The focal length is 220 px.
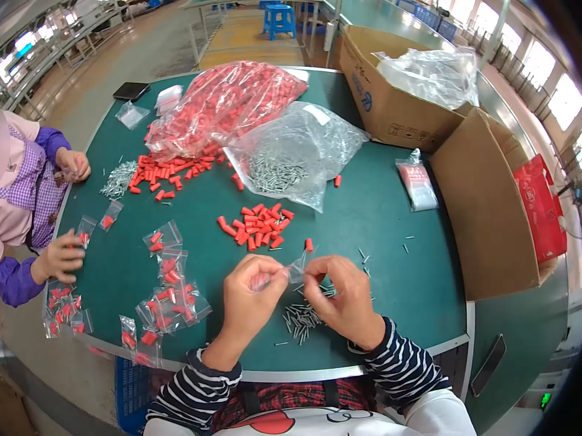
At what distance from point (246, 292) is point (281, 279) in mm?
47

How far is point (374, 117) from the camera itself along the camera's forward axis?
43.3cm

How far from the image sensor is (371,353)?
245 millimetres

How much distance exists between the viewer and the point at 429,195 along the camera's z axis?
0.418 meters

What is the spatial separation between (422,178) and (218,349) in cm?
49.5

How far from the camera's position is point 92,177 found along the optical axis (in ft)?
1.277

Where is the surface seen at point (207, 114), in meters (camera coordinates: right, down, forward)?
(-0.170, -0.219, 0.409)

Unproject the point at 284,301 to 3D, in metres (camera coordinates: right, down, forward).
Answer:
(-0.008, 0.132, 0.336)

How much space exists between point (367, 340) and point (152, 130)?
1.601 ft

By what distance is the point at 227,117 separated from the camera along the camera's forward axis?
0.411 meters

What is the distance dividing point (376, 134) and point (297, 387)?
0.535 m

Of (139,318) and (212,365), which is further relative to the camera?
(139,318)

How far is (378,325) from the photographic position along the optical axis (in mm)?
251

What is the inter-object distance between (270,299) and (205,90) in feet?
1.464

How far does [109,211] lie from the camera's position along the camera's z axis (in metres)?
0.359

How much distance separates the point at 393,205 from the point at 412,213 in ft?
0.151

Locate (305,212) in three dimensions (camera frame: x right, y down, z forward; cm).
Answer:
(2.6, -0.9, 40.0)

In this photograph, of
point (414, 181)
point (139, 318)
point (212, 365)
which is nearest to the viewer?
point (212, 365)

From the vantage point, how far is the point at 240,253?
1.176 ft

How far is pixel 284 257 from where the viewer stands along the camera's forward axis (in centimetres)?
36.5

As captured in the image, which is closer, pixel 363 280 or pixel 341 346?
pixel 363 280

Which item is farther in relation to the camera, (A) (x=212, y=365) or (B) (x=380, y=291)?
(B) (x=380, y=291)

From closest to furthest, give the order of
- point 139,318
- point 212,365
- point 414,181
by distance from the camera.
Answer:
point 212,365
point 139,318
point 414,181
